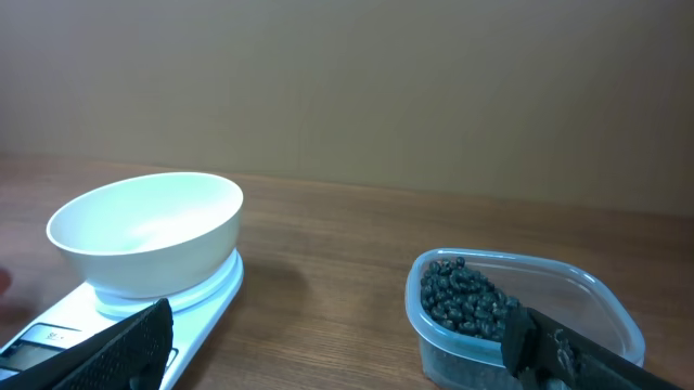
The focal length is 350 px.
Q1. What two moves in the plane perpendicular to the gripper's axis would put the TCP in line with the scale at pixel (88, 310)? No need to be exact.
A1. left 9 inches / down 6 inches

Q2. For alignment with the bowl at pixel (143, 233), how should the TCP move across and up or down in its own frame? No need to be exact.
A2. left 9 inches / down 5 inches

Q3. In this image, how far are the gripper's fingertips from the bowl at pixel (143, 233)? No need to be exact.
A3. 15 inches

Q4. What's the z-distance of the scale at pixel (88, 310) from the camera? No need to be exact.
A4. 12 inches

